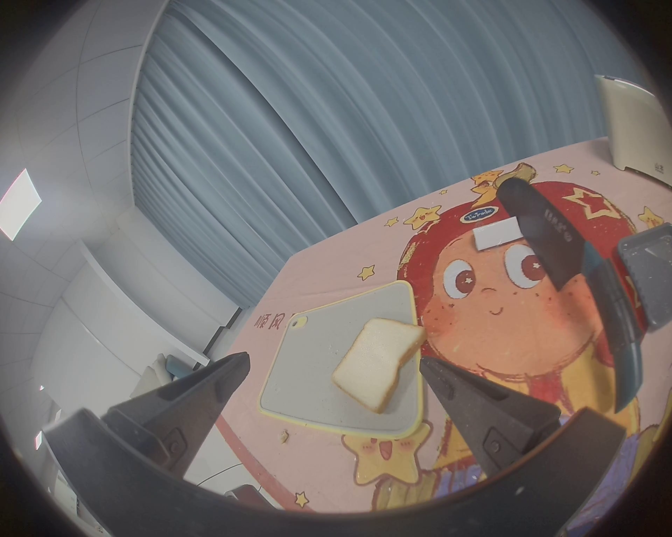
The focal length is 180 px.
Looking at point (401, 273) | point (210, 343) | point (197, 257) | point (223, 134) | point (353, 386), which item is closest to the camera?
point (353, 386)

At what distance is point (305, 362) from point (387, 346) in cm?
13.8

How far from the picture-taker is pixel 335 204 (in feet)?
3.335

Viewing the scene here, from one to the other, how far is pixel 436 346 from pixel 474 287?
0.080m

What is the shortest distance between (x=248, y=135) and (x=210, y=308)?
3.166 metres

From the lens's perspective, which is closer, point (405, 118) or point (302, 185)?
point (405, 118)

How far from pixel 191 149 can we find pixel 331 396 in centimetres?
177.1

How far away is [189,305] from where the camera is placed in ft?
9.050

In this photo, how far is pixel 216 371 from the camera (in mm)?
65

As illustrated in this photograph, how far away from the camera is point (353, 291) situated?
31.0 centimetres

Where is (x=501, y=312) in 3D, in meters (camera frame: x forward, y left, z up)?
(0.136, -0.160, -0.043)

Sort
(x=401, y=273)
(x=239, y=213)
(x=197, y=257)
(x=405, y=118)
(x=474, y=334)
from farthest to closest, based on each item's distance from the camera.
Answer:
(x=197, y=257), (x=239, y=213), (x=405, y=118), (x=401, y=273), (x=474, y=334)

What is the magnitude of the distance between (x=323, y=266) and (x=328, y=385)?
0.299 m

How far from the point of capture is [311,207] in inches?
43.27

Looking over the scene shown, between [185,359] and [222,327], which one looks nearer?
[185,359]

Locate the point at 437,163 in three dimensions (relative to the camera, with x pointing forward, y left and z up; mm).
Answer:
(697, -463, 482)

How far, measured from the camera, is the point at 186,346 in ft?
7.139

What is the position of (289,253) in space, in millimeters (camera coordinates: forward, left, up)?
(1539, 405, 130)

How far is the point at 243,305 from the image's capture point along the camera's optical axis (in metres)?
3.059

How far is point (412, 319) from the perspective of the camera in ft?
0.644

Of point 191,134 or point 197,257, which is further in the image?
point 197,257

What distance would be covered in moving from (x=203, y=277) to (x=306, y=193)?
3.013m

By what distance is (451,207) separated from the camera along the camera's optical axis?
11.78 inches
